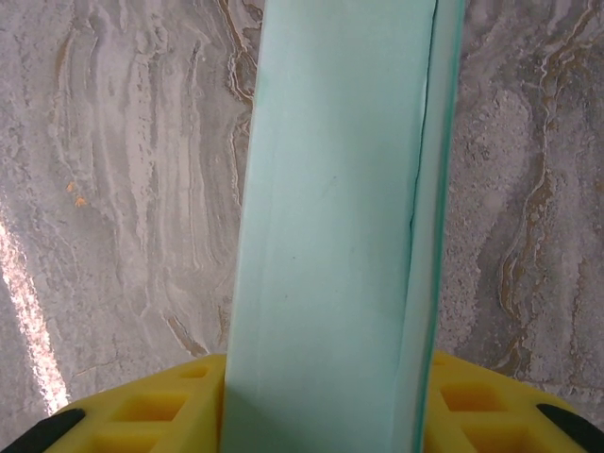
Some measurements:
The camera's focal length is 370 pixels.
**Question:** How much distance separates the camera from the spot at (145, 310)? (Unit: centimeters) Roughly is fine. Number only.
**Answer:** 17

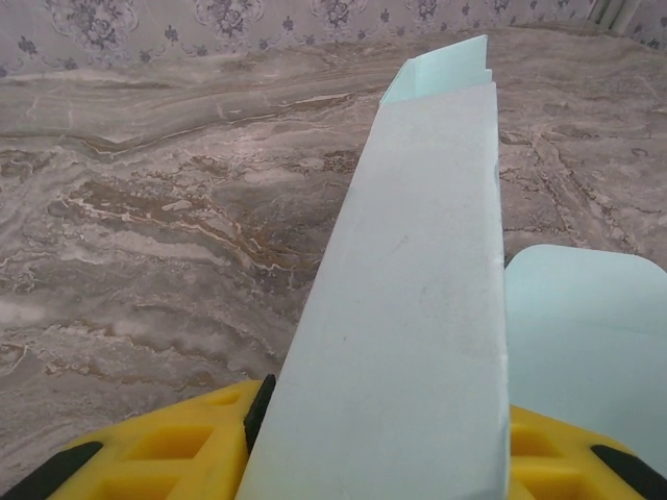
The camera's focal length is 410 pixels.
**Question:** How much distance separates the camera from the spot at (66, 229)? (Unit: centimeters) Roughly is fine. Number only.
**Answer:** 22

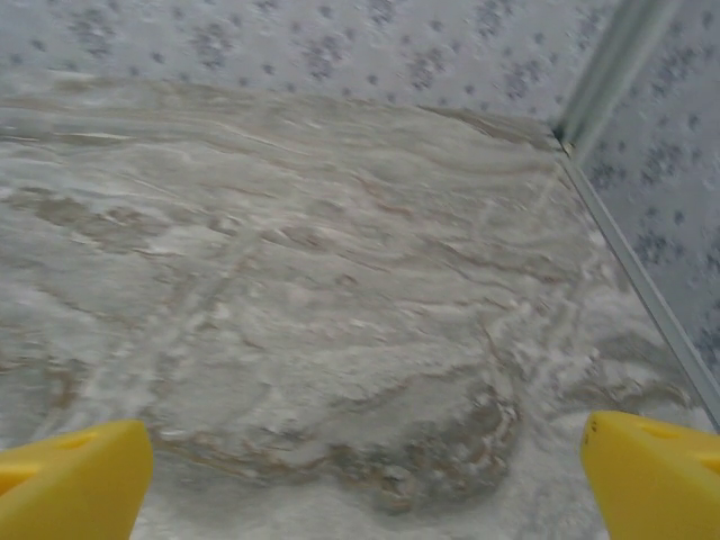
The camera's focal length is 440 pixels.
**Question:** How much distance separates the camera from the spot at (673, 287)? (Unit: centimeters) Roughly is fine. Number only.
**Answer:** 40

